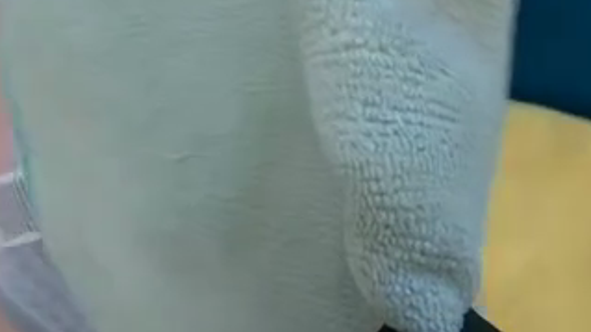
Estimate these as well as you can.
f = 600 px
Input: Tell me if the point at (564,195) is beyond 12 centimeters from the camera. Format: JSON
Output: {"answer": true}
Input: Tell me if the point at (512,52) is beyond 10 centimeters from the camera. Format: JSON
Output: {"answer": true}
Input: Tell me if the point at (469,171) is beyond 20 centimeters from the camera. Format: JSON
Output: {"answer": false}
Input: Tell me if the point at (467,264) is beyond 6 centimeters from the camera. Format: JSON
Output: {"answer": true}
Input: Tell me if the point at (573,279) is beyond 40 centimeters from the camera. Format: JSON
Output: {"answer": false}
Input: Tell me if the point at (432,280) is beyond 4 centimeters from the camera. Format: JSON
Output: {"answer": true}
Input: Quick one: depth of the point at (402,247)? Answer in cm. Round it. Format: JSON
Output: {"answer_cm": 9}
Input: Please determine how far apart the point at (573,279) and the point at (512,52) are. Answer in cm. Round it. Format: JSON
Output: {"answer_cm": 8}
